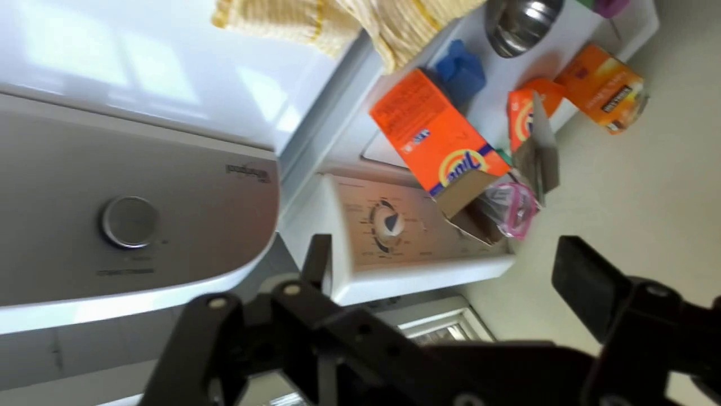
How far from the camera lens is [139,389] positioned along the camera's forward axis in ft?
1.822

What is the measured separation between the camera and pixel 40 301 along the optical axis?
0.349 meters

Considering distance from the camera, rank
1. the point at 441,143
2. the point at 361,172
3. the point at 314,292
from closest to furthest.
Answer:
the point at 314,292
the point at 441,143
the point at 361,172

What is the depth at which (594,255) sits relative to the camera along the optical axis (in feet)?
0.444

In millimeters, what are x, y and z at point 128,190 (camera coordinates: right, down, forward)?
(-235, -14, 413)

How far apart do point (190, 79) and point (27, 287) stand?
0.241 meters

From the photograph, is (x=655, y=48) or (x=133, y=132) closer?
(x=133, y=132)

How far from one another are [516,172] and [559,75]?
395mm

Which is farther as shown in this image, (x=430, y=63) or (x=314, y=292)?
(x=430, y=63)

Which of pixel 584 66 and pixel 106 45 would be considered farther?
pixel 584 66

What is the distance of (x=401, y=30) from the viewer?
1.589ft

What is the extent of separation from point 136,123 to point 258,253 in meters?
0.196

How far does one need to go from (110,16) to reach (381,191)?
1.552ft

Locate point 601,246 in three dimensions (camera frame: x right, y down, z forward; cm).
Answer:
(58.1, 10.3, 101.2)

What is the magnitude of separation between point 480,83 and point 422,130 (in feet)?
0.412

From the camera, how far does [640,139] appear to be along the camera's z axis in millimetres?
951

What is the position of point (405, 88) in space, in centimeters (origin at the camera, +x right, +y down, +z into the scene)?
(5.6, -15.6, 56.1)

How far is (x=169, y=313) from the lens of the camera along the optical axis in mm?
710

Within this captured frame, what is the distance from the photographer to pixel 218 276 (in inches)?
18.37

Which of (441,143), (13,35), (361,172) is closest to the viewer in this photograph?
(13,35)

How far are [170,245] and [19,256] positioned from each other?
125 millimetres

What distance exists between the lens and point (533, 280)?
3.761ft

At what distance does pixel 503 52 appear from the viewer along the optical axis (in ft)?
1.827
